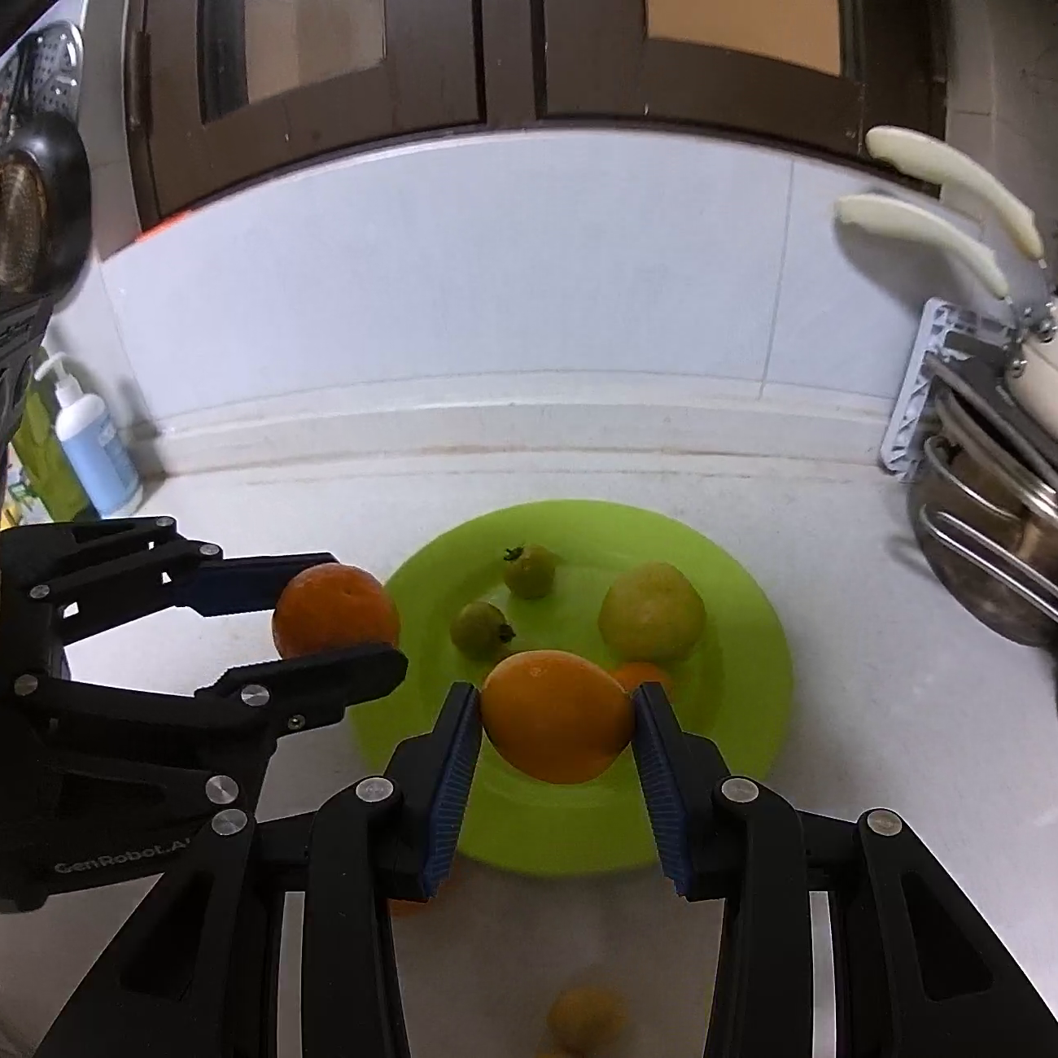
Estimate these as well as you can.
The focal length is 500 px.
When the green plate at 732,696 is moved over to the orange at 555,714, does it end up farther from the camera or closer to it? Closer.
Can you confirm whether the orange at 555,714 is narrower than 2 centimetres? No.
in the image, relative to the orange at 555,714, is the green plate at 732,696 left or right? Right.
